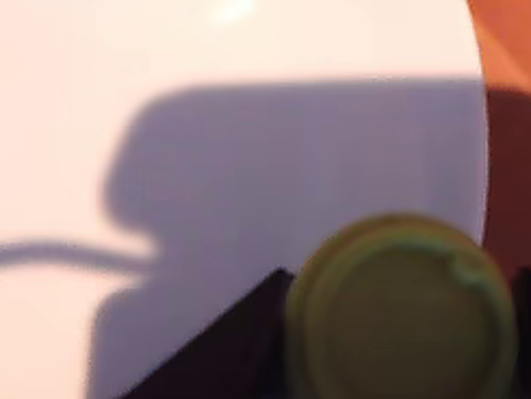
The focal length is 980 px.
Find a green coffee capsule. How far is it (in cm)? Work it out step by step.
Pixel: (402, 341)
Edge pixels: (285, 344), (516, 344)
Span in the image = 516 - 285 = 231 px
True span ~ 2.7 cm
Depth = focal length * true span / span in the image = 980 * 2.7 / 231 = 11.5 cm
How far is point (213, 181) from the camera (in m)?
0.174
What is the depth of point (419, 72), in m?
0.169
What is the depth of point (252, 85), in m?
0.178
